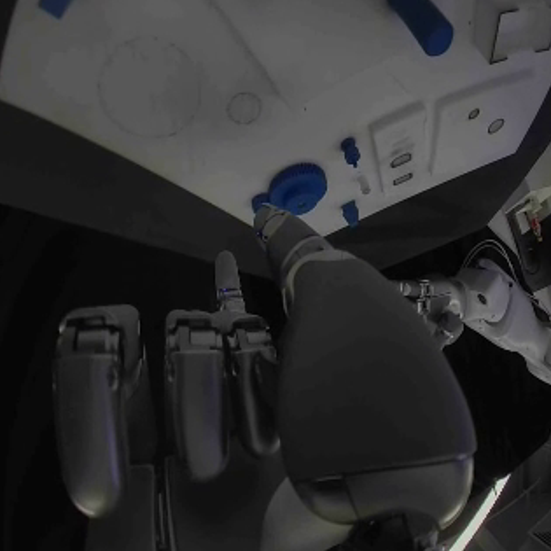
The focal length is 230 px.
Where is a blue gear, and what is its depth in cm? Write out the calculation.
Pixel: (299, 188)
Opposite edges: (281, 171), (316, 206)
Size in the image = sqrt((316 - 281)**2 + (206 - 171)**2) = 49 px
True size ~ 4.9 cm
Distance from the camera = focal length * true size / size in the image = 230 * 4.9 / 49 = 23.0 cm
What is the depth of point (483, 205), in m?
0.40
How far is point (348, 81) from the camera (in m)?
0.14
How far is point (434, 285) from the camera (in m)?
0.35
